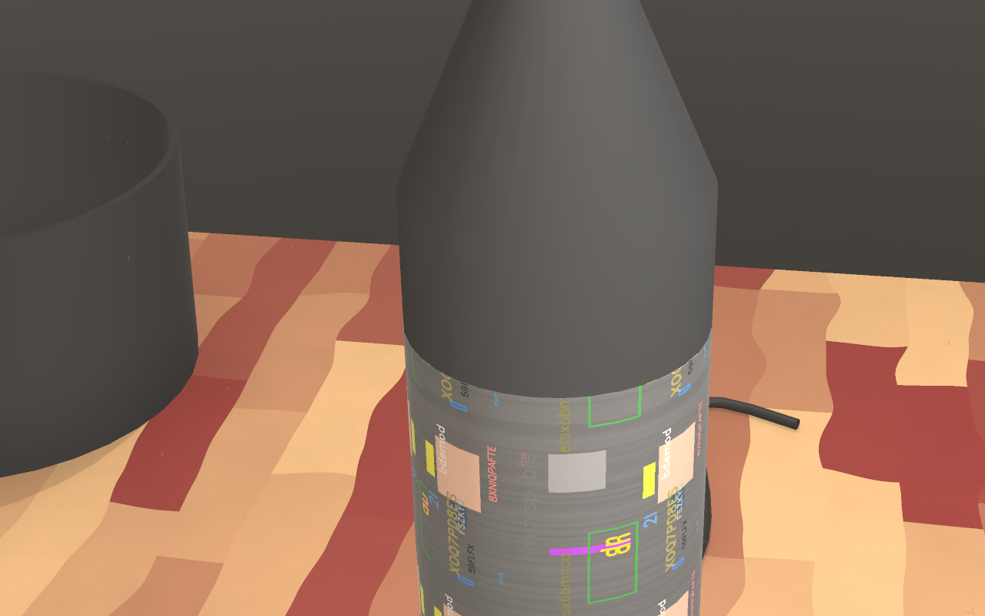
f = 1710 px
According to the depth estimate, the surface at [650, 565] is 420 millimetres from the camera.
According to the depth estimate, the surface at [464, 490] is 411 millimetres from the camera.
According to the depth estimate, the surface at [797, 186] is 2421 millimetres from the camera.
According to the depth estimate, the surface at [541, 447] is 395 millimetres from the camera.
